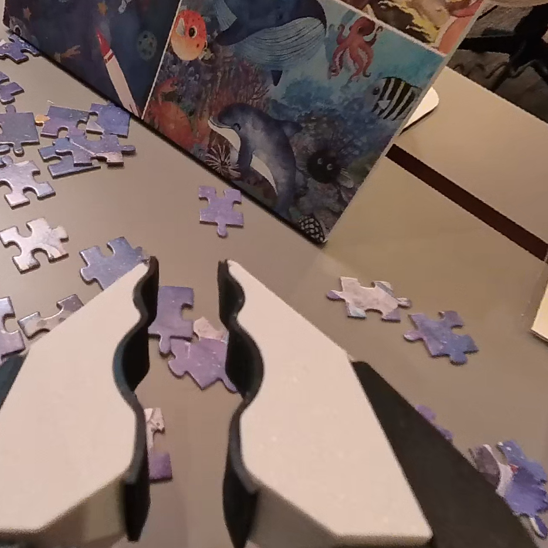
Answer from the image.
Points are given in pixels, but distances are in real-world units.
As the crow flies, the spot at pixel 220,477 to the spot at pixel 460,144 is 34 centimeters.
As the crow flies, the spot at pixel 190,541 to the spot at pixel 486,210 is 30 centimeters.
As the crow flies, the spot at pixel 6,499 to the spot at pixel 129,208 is 23 centimeters.
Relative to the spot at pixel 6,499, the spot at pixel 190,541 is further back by 11 centimeters.
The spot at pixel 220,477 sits 19 centimeters from the camera.
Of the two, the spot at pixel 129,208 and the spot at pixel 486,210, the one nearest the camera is the spot at pixel 129,208.
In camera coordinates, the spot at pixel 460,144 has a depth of 42 centimeters.
